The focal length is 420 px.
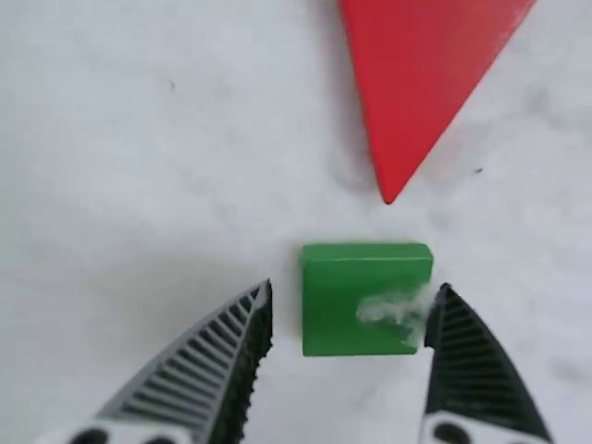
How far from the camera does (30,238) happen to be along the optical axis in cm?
11.9

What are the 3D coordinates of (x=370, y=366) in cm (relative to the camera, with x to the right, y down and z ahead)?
(2.5, 4.8, 14.0)

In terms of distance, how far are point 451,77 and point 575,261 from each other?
7.2cm

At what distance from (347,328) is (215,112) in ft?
0.233

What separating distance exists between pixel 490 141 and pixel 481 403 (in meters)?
0.063

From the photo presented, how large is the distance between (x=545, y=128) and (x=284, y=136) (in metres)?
0.066

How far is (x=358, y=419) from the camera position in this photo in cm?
15.1

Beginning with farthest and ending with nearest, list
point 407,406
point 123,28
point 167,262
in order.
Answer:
point 407,406, point 167,262, point 123,28

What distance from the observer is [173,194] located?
4.48 inches

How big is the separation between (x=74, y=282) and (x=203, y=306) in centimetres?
3.9

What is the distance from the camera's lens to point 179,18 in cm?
9.6

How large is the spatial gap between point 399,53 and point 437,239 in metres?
0.054

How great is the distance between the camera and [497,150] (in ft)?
0.357

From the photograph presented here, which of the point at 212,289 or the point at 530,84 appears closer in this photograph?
the point at 530,84

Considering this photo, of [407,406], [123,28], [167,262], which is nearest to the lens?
[123,28]

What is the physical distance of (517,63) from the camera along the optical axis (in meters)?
0.100

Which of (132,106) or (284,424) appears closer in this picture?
(132,106)

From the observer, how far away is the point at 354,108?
0.341ft

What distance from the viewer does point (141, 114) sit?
0.344 feet

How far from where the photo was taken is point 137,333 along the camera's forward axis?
134 mm

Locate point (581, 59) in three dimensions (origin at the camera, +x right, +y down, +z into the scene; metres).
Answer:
(0.068, -0.039, 0.100)

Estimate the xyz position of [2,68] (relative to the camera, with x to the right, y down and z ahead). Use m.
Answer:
(-0.071, -0.037, 0.100)

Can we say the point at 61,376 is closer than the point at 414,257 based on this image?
No
